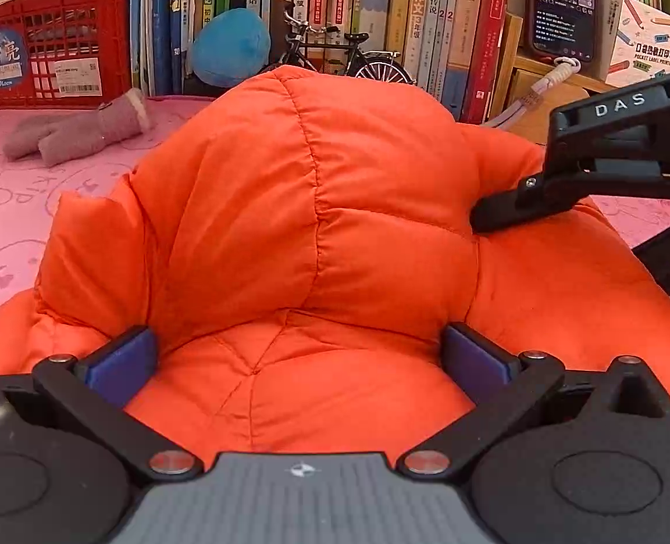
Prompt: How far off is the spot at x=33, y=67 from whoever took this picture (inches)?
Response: 13.9in

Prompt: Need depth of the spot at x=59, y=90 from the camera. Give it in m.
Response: 0.368m

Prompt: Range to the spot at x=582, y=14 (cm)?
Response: 31.9cm

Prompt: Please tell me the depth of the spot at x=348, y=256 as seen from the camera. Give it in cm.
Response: 12.7cm

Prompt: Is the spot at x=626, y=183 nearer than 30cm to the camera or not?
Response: yes

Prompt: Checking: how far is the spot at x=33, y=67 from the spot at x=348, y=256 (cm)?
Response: 45.5cm

